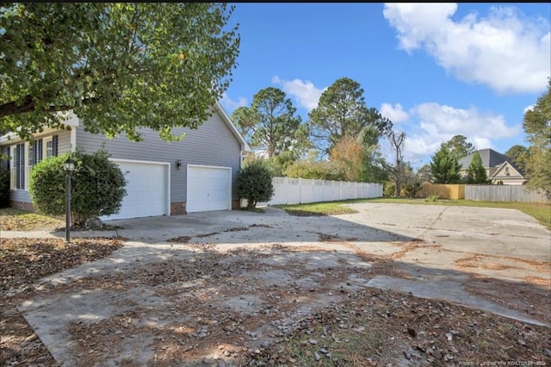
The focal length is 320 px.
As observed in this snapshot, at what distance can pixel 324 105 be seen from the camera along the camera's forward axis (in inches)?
1465

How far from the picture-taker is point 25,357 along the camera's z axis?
247cm

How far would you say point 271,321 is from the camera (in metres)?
3.14

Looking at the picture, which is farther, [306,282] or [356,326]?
[306,282]

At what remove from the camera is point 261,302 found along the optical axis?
363 centimetres

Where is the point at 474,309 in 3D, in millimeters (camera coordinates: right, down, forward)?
(2212, 1400, 3566)

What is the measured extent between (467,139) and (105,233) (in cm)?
6948

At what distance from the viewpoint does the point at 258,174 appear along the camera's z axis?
14719 mm

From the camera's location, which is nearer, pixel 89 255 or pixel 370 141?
pixel 89 255

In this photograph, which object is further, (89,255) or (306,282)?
(89,255)

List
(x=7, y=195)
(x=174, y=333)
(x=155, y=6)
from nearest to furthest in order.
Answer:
(x=174, y=333) < (x=155, y=6) < (x=7, y=195)

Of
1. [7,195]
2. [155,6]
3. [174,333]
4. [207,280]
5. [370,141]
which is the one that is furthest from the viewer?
[370,141]

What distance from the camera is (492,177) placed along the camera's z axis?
44656 mm

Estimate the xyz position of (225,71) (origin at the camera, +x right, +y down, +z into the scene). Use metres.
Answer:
(-1.03, -2.34, 6.69)

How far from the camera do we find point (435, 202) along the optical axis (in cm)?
2569

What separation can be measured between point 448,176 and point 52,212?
39.3 metres

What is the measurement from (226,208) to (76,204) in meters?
7.15

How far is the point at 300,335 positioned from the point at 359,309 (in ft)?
3.03

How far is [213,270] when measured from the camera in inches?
193

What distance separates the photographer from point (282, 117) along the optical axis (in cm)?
3600

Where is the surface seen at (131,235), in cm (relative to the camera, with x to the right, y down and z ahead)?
(-354, 128, 789)

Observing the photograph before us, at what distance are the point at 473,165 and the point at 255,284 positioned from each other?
144ft

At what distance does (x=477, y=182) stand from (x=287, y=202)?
31.6 meters
